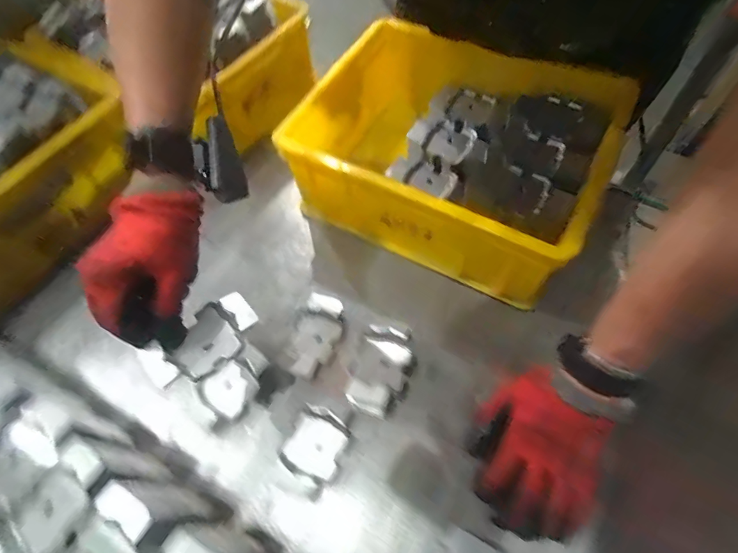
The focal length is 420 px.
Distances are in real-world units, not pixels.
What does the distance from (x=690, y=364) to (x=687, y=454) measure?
2.83 inches

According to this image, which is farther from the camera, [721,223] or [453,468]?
[453,468]

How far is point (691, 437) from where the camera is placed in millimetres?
285

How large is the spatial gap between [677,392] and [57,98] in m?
0.686

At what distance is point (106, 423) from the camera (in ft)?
1.342

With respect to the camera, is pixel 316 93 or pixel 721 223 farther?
pixel 316 93

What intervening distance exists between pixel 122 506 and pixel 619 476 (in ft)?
1.180

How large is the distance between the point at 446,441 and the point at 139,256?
12.52 inches

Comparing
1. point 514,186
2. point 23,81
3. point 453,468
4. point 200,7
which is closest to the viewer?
point 200,7

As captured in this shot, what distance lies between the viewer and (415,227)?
1.543ft

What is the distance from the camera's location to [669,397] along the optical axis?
31.9 cm

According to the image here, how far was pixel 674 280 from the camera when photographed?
284mm

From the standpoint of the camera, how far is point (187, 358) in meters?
0.347

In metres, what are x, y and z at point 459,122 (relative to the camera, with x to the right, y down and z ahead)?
(0.116, -0.198, 0.541)

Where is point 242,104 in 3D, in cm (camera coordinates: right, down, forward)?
(-17.1, -23.3, 57.3)

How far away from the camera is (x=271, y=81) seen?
0.585 m

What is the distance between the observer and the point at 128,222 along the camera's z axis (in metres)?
0.321

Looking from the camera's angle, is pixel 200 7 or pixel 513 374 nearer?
pixel 200 7

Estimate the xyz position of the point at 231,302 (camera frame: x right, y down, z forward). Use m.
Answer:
(-0.115, 0.022, 0.355)

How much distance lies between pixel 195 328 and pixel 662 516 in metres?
0.366

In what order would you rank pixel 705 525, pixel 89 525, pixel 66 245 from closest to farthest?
pixel 705 525
pixel 89 525
pixel 66 245

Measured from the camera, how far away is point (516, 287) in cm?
43.4

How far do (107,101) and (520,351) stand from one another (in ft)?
1.848
